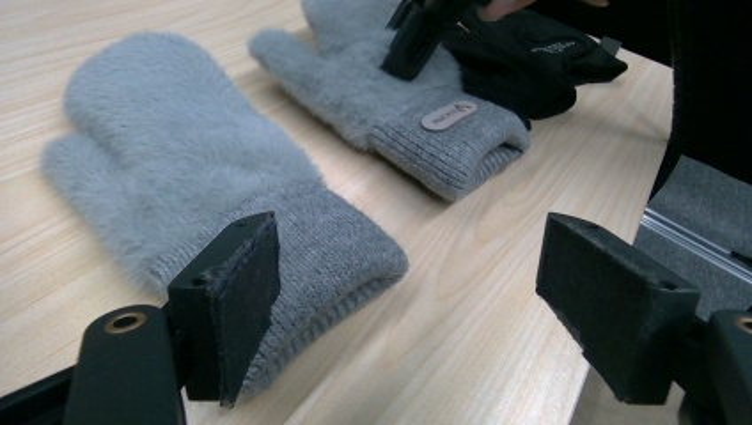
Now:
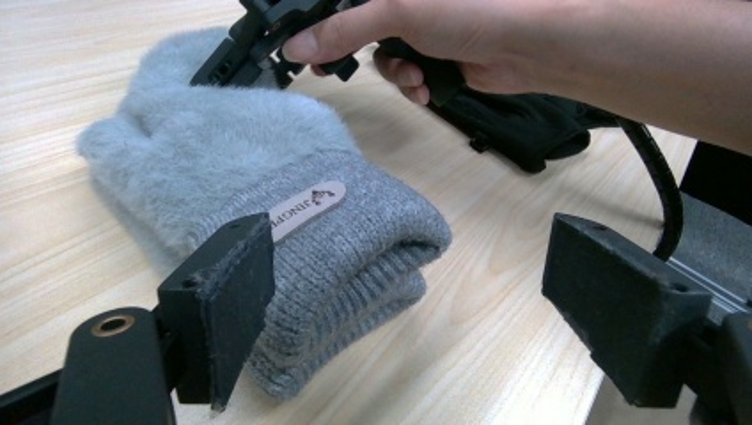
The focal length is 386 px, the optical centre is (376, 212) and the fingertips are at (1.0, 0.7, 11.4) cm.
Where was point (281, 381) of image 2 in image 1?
[249, 374]
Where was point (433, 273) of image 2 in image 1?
[416, 247]
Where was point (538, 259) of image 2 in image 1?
[527, 225]
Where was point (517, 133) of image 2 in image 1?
[500, 93]
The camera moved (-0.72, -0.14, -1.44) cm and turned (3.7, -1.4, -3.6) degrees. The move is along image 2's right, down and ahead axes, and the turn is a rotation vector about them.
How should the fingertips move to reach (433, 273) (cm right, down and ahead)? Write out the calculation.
Match in image 1: (416, 247)
Lens distortion: small
Corrected for the turn = (416, 247) rotated by (-3.7, 1.4, 3.6) degrees = (423, 275)
Disparity in x = 423 - 433 = -10 px
Pixels from centre = 423 - 376 = 47 px
Depth = (focal length * move right - pixels from centre * move ahead) / disparity = (386 * (-0.72) - 47 * (-1.44)) / (-10) = (-277.92 - (-67.68)) / (-10) = -210.24 / (-10) = 21.0 cm
Right of the camera = (x - centre x) * depth / focal length = (433 - 376) * 21.0 / 386 = 3.1 cm
Down from the camera = (y - centre y) * depth / focal length = (273 - 212) * 21.0 / 386 = 3.3 cm
Offset = (right, down, depth) - fingertips = (3.1, 3.3, 21.0) - (1.0, 0.7, 11.4) = (2.1, 2.6, 9.6) cm
Between the fingers? no
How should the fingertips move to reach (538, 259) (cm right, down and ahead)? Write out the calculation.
Match in image 1: (527, 225)
Lens distortion: small
Corrected for the turn = (527, 225) rotated by (-3.7, 1.4, 3.6) degrees = (537, 260)
Disparity in x = 537 - 538 = -1 px, too small to triangulate
Depth ≈ 22.7 cm
Right of the camera = (x - centre x) * depth / focal length = (538 - 376) * 22.7 / 386 = 9.5 cm
Down from the camera = (y - centre y) * depth / focal length = (259 - 212) * 22.7 / 386 = 2.8 cm
Offset = (right, down, depth) - fingertips = (9.5, 2.8, 22.7) - (1.0, 0.7, 11.4) = (8.5, 2.1, 11.3) cm
Between the fingers? no
